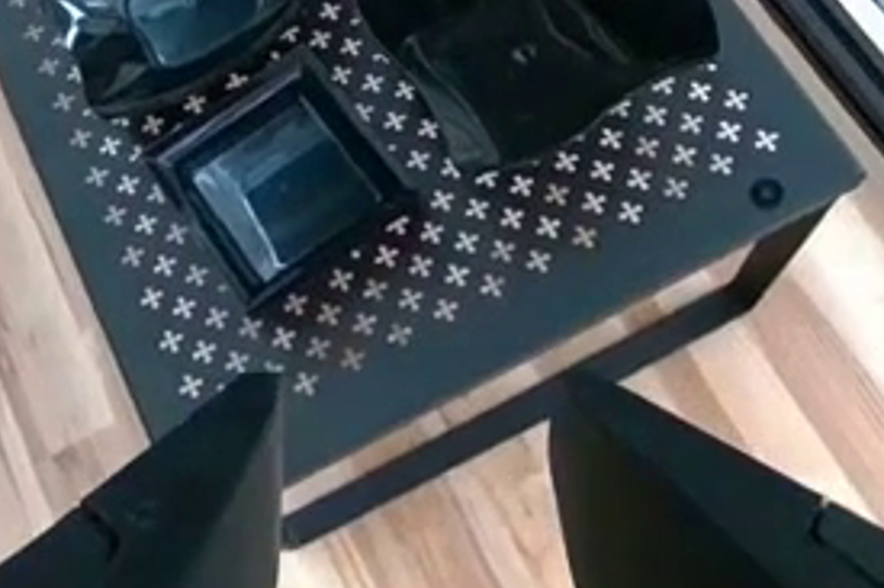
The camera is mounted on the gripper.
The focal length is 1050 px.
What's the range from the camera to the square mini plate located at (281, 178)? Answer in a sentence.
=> That's 32.8 cm.
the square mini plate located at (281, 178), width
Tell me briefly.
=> Maybe 6.0 cm.
